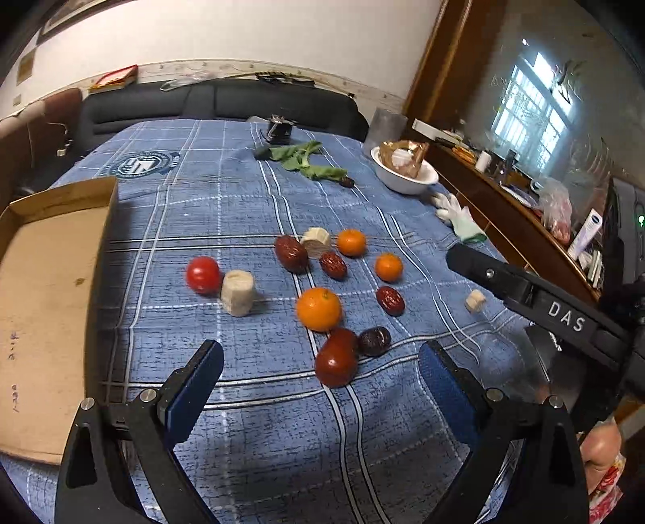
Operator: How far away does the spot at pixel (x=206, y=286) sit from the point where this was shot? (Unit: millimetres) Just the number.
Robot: 180
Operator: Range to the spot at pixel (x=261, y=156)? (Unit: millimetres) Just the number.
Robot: 415
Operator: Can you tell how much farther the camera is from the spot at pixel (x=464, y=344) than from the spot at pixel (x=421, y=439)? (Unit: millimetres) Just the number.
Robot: 77
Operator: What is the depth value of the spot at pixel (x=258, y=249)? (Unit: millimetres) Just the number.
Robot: 249
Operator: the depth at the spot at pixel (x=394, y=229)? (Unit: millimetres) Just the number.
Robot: 345
